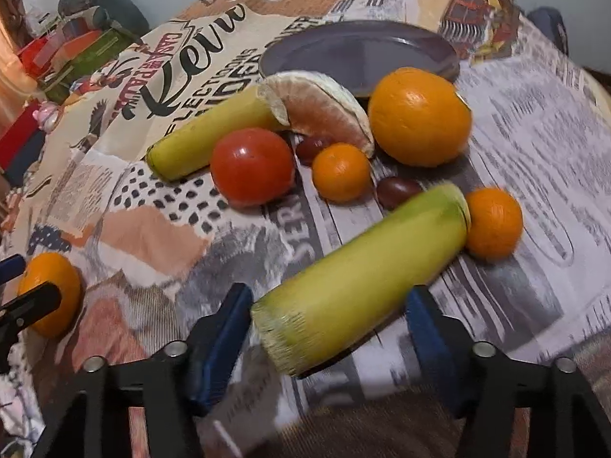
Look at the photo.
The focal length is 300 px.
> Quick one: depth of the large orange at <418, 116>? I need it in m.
0.152 m
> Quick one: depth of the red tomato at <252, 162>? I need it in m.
0.156 m
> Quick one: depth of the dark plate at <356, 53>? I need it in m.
0.275 m
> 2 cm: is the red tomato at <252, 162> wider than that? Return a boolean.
true
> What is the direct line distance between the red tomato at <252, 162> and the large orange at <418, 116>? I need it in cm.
9.4 cm
